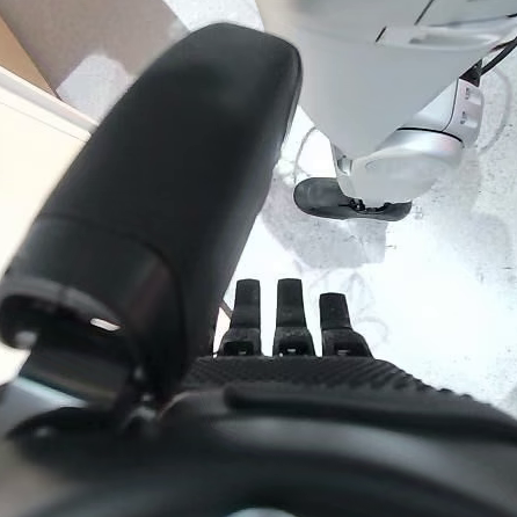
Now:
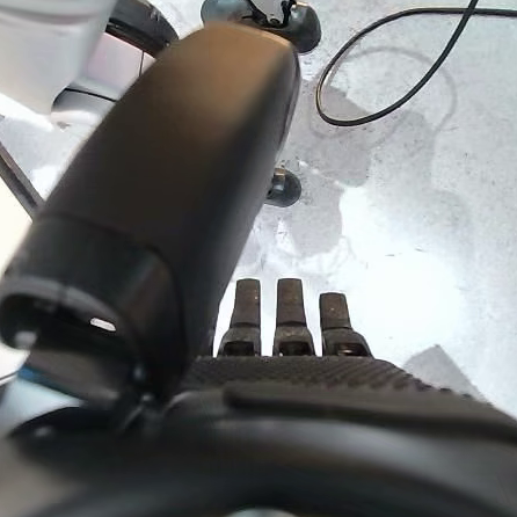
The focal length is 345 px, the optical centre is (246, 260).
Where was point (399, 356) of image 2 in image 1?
out of view
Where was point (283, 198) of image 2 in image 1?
[395, 215]
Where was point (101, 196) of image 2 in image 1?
on the gripper
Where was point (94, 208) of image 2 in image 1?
on the gripper
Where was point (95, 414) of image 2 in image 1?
on the gripper
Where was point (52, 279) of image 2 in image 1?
on the gripper
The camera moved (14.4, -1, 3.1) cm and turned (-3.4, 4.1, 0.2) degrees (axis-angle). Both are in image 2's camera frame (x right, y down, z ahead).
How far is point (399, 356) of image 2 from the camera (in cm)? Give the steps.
In image 1: out of view, so can't triangulate
Depth ≈ 55.1 cm
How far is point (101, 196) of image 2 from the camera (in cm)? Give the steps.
In image 1: it moves with the camera, so can't triangulate
Depth ≈ 5.2 cm
